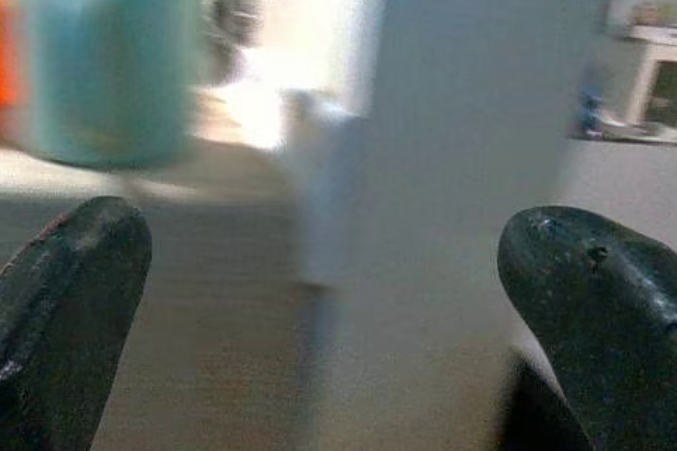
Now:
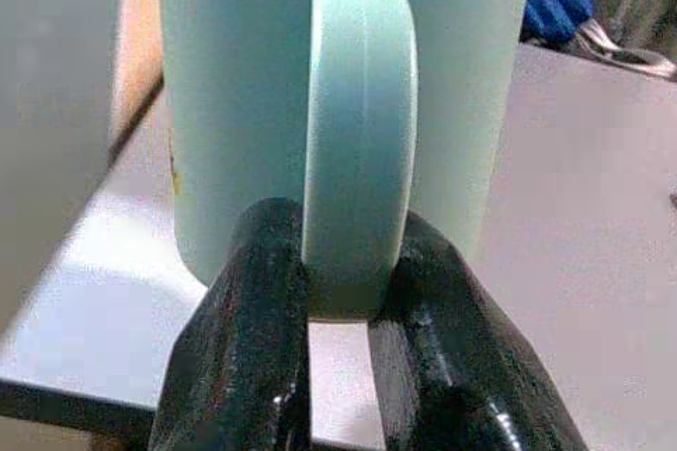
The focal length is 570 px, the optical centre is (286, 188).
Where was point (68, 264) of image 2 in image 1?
out of view
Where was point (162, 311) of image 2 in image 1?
out of view
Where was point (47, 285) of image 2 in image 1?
out of view
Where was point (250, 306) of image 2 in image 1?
on the gripper
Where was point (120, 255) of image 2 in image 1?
out of view
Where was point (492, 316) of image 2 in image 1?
on the gripper
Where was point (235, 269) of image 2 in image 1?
on the gripper
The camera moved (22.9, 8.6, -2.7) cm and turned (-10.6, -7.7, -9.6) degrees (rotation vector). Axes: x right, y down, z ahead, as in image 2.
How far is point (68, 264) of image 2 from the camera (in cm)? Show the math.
Match in image 1: out of view, so can't triangulate
Estimated depth ≈ 19.5 cm
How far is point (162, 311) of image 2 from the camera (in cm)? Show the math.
Match in image 1: out of view, so can't triangulate
Estimated depth ≈ 18.6 cm
